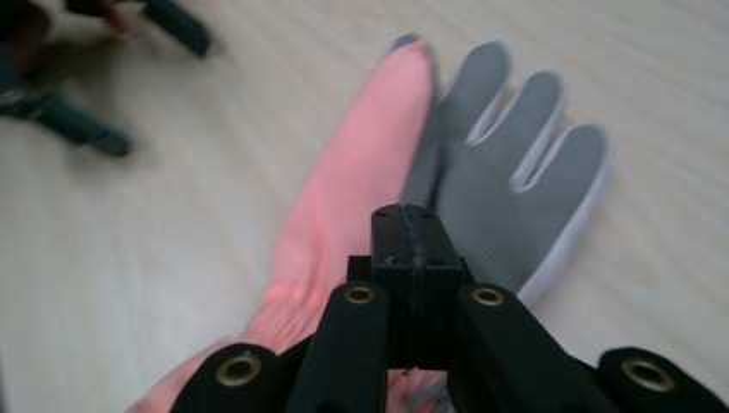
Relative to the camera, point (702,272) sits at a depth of 15.3 centimeters.
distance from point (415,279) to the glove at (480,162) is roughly 11.9 centimeters
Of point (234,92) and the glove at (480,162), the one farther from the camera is point (234,92).
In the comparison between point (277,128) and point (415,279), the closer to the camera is point (415,279).
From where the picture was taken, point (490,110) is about 19.1 centimeters away.
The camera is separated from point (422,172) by 16.7 centimeters.
